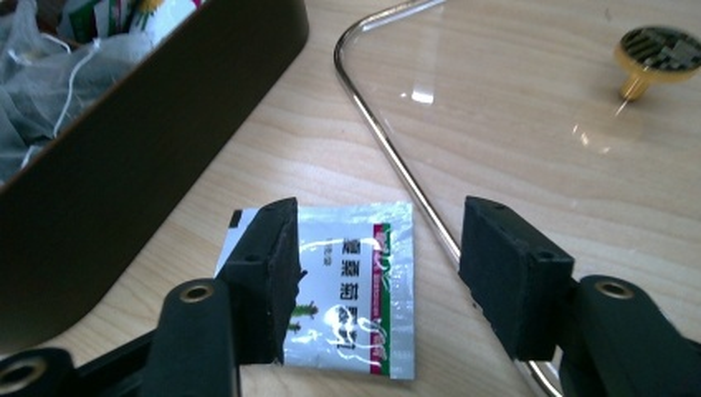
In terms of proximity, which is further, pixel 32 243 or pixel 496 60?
pixel 496 60

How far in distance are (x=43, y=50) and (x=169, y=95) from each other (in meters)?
0.063

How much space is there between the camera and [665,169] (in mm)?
160

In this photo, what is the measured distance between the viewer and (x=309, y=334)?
13.4 cm

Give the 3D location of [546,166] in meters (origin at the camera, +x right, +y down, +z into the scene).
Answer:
(0.092, -0.015, 0.167)

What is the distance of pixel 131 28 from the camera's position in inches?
7.27

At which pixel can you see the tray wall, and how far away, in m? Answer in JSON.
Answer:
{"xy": [124, 181], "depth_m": 0.144}

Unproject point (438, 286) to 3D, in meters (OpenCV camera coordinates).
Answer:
(0.036, 0.036, 0.145)

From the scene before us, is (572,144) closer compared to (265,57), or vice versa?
(572,144)

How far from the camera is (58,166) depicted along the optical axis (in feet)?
0.389

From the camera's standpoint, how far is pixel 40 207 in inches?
4.66

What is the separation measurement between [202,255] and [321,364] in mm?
73

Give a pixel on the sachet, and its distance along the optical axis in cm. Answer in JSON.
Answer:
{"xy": [356, 286], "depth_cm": 14.0}

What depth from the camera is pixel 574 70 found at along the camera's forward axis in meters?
0.194

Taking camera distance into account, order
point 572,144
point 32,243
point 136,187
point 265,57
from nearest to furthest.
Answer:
1. point 32,243
2. point 136,187
3. point 572,144
4. point 265,57

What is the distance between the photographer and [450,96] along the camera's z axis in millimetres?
193

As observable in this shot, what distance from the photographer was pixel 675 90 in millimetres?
181

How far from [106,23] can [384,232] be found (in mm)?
173
